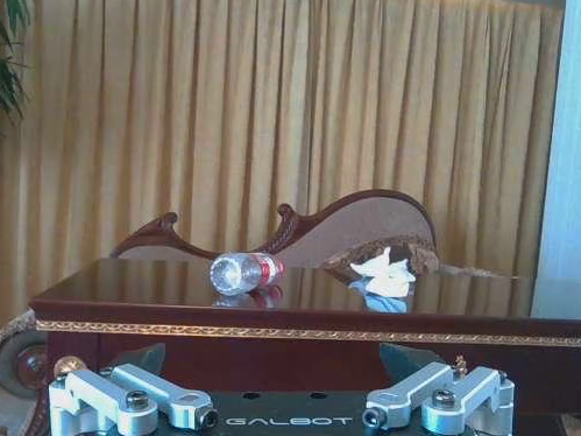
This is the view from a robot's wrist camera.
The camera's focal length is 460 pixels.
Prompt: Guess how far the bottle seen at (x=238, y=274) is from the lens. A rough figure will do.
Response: 68 centimetres.

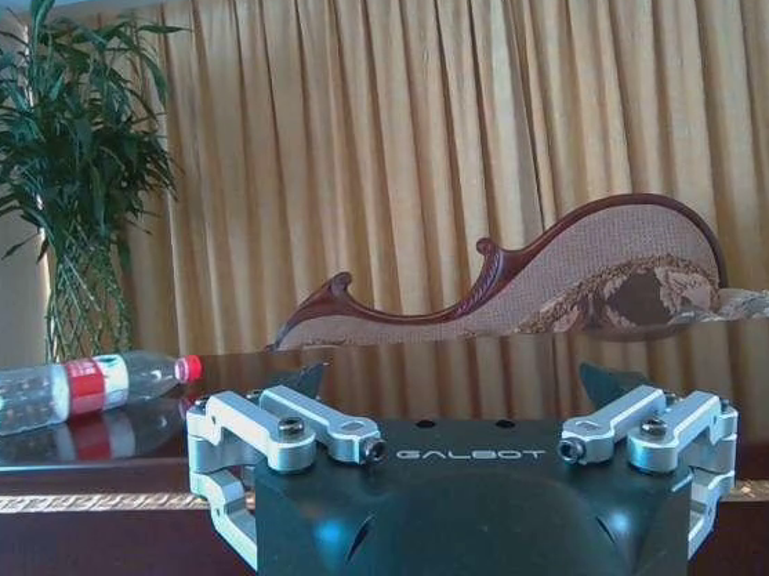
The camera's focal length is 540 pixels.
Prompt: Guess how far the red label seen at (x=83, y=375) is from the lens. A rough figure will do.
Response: 56 centimetres.

